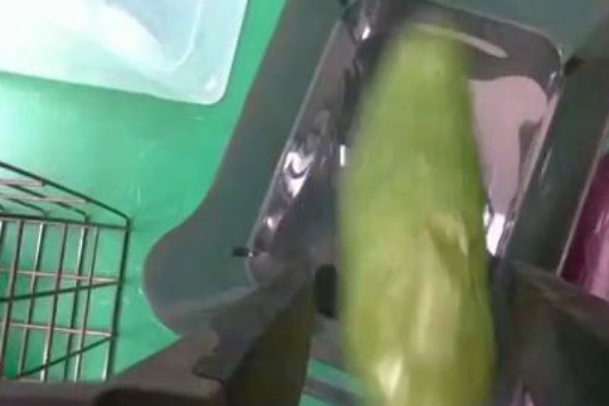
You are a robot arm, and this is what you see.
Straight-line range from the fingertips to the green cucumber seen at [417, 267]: 3.6 cm.
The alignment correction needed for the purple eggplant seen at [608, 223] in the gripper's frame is 9.3 cm right and 2.5 cm down.
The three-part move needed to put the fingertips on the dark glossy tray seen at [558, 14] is 7.8 cm right, 5.9 cm up and 14.0 cm forward.
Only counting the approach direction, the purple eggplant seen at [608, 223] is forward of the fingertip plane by 9.4 cm.
